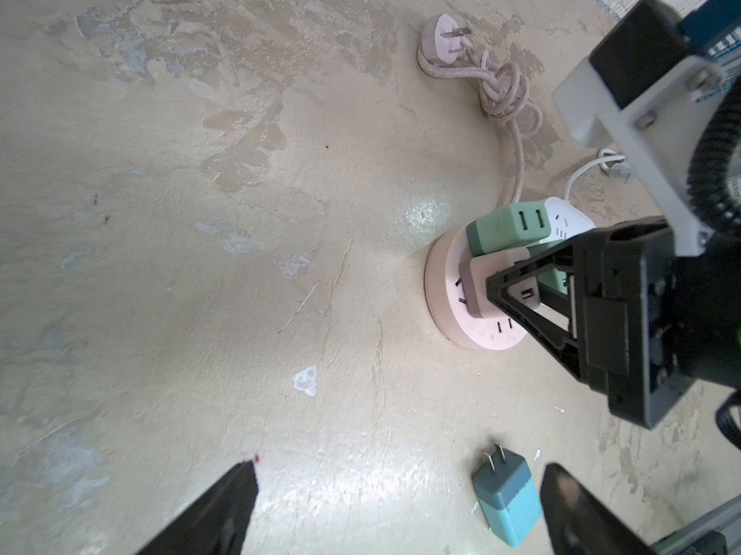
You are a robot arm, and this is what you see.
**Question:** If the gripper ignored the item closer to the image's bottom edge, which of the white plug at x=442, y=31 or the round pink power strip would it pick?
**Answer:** the white plug

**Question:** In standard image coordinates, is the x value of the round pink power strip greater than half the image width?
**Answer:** yes

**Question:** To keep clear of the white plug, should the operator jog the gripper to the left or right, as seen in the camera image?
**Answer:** left

